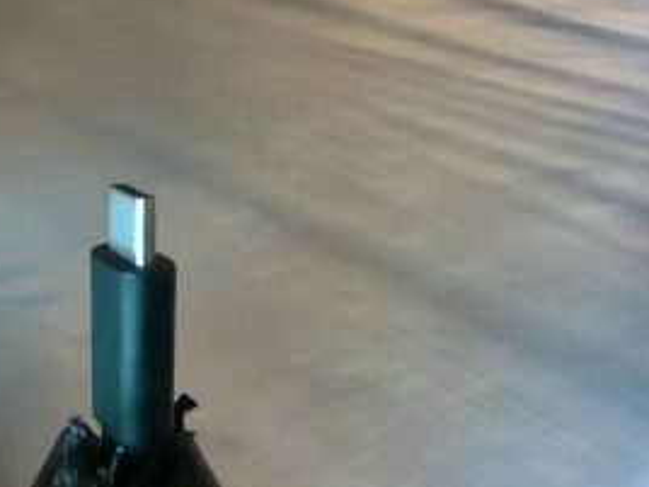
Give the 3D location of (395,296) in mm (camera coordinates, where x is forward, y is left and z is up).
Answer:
(217, -17, -14)

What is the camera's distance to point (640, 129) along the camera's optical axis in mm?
169

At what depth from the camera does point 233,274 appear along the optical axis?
0.257 meters

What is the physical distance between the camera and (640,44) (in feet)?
0.542

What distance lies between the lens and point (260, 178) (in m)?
0.240

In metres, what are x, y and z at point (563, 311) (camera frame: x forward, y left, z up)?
(0.189, -0.050, -0.014)

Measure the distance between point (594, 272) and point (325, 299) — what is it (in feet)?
0.250

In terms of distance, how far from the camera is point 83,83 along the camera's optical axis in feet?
0.955

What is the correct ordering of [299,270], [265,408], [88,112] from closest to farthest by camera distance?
[299,270] → [265,408] → [88,112]

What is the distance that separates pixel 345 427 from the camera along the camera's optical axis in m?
0.240

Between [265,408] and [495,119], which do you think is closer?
[495,119]

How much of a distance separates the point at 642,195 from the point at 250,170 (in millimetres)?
110

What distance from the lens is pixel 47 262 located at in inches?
13.37

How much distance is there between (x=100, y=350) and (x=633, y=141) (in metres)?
0.124

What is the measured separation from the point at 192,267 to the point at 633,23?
15.7 centimetres

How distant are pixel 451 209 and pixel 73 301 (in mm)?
193

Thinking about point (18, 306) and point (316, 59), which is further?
point (18, 306)

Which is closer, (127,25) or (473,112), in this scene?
(473,112)

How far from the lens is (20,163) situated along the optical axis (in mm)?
339

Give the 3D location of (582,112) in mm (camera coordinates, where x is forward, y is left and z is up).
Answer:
(175, -52, 27)

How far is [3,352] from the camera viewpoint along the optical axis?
391 millimetres

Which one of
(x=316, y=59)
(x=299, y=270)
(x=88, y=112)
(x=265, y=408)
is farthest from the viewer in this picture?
(x=88, y=112)

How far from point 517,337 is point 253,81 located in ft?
0.331
